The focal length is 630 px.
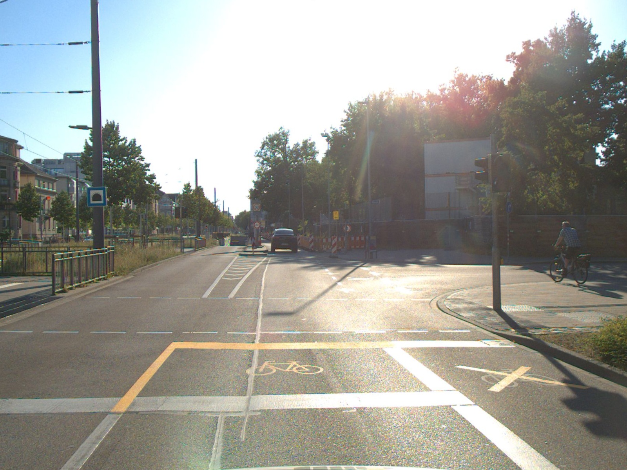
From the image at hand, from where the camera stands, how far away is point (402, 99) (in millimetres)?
72744

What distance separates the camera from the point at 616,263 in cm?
2927

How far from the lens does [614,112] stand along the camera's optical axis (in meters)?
53.5

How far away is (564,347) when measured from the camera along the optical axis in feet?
26.7

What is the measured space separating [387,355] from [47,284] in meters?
13.2

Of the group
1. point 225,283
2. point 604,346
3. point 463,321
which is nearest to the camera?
point 604,346

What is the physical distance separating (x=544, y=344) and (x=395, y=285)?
1006cm

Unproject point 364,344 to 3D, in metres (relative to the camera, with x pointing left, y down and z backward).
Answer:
(-0.73, 1.49, -9.02)

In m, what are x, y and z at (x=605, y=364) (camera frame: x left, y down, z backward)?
(-3.30, 1.39, -7.17)

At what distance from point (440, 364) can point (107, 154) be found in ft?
84.6

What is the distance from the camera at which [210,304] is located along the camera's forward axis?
1360cm

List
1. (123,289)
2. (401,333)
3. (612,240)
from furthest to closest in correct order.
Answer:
(612,240) → (123,289) → (401,333)

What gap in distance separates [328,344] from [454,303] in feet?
19.1

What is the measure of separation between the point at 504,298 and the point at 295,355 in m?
8.24

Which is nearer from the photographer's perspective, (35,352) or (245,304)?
(35,352)

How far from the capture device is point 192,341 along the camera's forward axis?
9.15 meters

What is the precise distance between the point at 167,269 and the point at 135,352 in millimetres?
17961

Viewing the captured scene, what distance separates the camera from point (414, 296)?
15908 mm

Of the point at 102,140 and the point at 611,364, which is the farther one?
the point at 102,140

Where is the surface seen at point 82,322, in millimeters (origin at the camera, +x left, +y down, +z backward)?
(3909, 1417, -10711)

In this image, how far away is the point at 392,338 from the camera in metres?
9.45

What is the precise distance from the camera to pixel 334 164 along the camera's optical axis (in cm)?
7318

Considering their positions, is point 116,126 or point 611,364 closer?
point 611,364
